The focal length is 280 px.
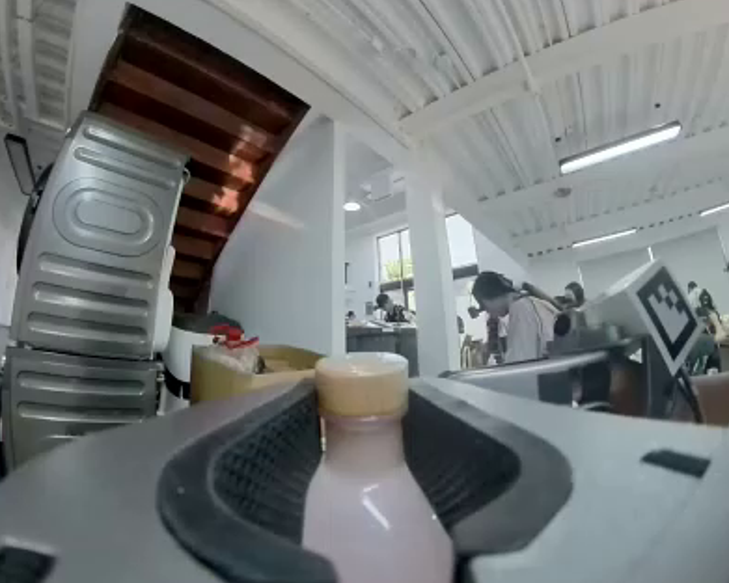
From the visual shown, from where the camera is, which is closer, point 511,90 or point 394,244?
point 511,90

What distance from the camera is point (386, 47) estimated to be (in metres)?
1.296

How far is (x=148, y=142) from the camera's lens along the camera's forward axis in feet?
2.696

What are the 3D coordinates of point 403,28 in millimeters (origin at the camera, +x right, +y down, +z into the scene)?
(227, -1467, 1167)

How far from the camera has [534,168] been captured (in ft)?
8.567

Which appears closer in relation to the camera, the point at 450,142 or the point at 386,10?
the point at 386,10

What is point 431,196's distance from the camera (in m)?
2.092

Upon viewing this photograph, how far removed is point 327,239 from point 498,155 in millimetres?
2074

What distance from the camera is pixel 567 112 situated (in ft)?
5.682

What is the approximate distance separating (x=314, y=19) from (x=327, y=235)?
1231mm

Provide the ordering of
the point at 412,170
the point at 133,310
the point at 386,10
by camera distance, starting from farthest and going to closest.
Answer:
the point at 412,170
the point at 386,10
the point at 133,310

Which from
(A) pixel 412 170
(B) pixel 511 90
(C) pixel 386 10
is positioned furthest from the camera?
(A) pixel 412 170

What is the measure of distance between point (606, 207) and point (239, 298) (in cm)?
518.7

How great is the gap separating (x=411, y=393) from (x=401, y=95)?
7.080 feet

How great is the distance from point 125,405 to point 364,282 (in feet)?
11.294

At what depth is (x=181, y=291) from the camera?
2380mm

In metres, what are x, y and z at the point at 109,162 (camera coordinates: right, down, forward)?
(-0.909, -0.421, 0.720)

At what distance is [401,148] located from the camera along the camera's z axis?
1.937 m

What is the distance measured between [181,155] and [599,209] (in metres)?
5.298

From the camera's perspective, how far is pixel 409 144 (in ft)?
6.381

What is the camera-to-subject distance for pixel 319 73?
1.253 m

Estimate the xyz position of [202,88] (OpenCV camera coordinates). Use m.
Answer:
(-0.976, -1.174, 1.261)

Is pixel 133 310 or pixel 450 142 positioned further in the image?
pixel 450 142
